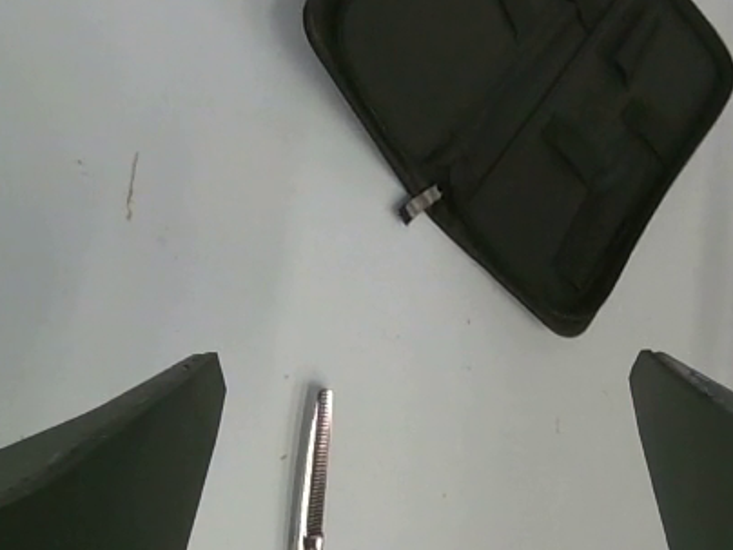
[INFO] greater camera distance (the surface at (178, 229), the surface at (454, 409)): The surface at (454, 409)
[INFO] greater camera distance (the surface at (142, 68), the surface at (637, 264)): The surface at (637, 264)
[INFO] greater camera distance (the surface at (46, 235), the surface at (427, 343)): The surface at (427, 343)
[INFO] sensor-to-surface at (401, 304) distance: 32.4 centimeters
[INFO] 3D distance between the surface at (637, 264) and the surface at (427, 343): 15.1 centimeters
